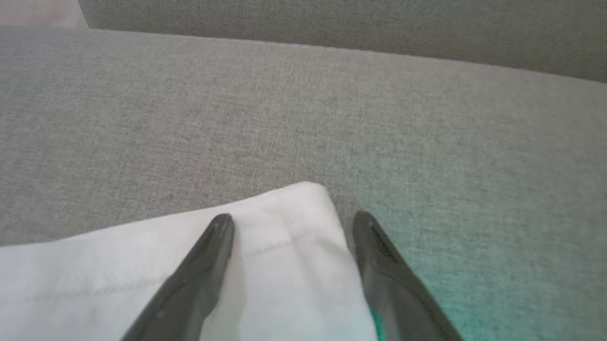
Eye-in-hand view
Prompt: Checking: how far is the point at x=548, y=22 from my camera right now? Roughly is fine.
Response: 21cm.

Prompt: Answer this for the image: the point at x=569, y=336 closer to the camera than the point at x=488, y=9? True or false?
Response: True.

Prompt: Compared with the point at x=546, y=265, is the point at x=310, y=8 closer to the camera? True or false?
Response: False.

